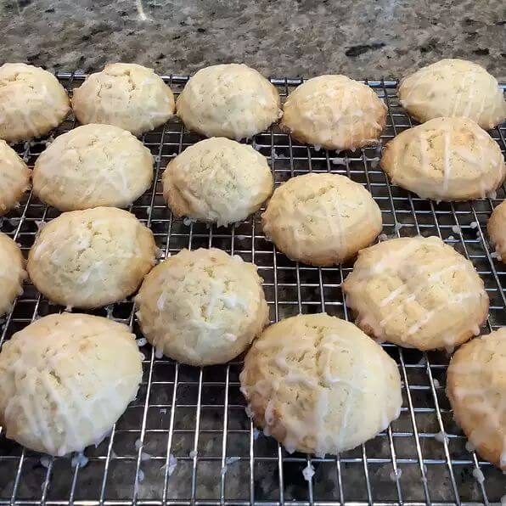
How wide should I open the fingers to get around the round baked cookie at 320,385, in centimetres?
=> ~6.4 centimetres.
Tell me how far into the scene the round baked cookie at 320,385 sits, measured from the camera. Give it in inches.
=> ~12.8 inches.
